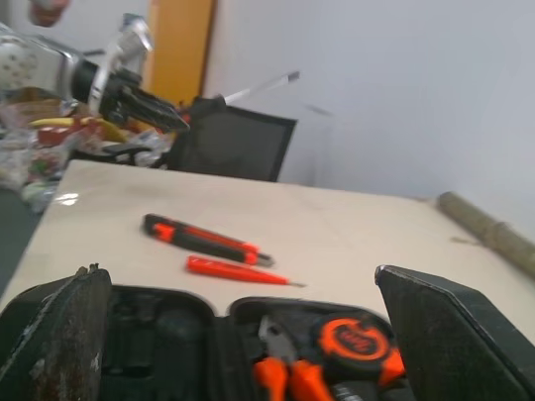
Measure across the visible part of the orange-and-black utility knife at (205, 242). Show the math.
Actual size ≈ 15.8 cm
Endpoints: (144, 223), (272, 263)
Size in the image = √((272 − 144)² + (263 − 223)²) = 134 px
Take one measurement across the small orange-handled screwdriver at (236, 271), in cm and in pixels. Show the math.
Actual size ≈ 12.9 cm
Endpoints: (188, 262), (304, 286)
Size in the image = √((304 − 188)² + (286 − 262)²) = 118 px
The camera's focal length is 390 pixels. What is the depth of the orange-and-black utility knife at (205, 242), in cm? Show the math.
Distance from the camera = focal length × actual size / size in the image = 390 × 15.8 / 134 = 46.0 cm
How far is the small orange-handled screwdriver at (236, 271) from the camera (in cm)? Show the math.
Distance from the camera = focal length × actual size / size in the image = 390 × 12.9 / 118 = 42.6 cm
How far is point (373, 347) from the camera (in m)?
0.285
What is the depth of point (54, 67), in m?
0.426
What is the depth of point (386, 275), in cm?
9.6
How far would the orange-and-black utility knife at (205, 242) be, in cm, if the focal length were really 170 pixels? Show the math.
Distance from the camera = focal length × actual size / size in the image = 170 × 15.8 / 134 = 20.0 cm
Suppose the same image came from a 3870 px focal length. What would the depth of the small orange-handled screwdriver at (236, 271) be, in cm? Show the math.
Distance from the camera = focal length × actual size / size in the image = 3870 × 12.9 / 118 = 423.1 cm
